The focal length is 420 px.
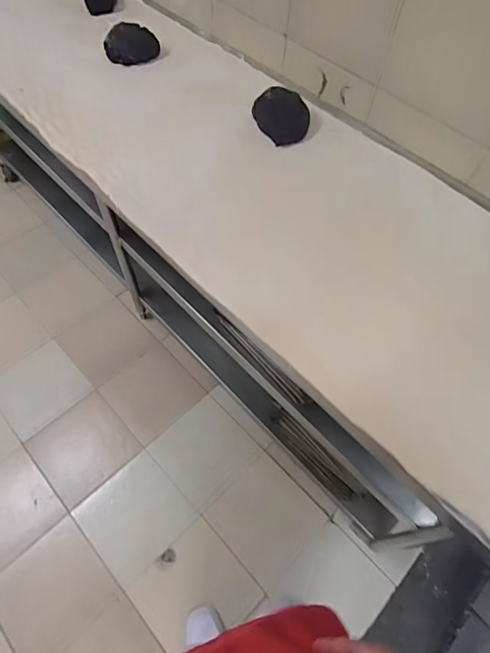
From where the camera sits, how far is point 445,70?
34.53 inches

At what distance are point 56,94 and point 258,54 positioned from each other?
58.9 centimetres

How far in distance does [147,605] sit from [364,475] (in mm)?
782

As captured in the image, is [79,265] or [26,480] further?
[79,265]

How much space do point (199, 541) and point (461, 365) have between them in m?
0.983

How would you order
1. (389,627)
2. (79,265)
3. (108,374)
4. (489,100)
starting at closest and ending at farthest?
(489,100)
(389,627)
(108,374)
(79,265)

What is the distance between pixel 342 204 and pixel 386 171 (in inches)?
5.14

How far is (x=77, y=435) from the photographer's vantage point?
4.951 ft

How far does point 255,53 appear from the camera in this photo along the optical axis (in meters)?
1.224

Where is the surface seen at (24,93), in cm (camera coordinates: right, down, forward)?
(-60.5, -64.0, 113.8)

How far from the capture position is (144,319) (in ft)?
5.574

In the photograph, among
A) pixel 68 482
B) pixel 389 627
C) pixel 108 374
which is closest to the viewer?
pixel 389 627

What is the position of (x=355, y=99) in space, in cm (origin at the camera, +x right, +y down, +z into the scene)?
(28.3, -58.2, 106.4)

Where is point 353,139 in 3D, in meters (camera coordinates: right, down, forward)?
(0.270, -0.469, 1.037)

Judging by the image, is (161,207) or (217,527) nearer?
(161,207)

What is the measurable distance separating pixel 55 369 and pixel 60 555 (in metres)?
0.647

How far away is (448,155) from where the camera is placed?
974 millimetres

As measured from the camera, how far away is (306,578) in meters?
1.276

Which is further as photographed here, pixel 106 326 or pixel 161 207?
pixel 106 326

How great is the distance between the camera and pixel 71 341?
1.675 metres

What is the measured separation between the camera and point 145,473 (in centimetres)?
143.7

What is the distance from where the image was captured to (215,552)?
132.5 centimetres

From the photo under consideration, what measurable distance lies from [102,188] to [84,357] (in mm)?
890
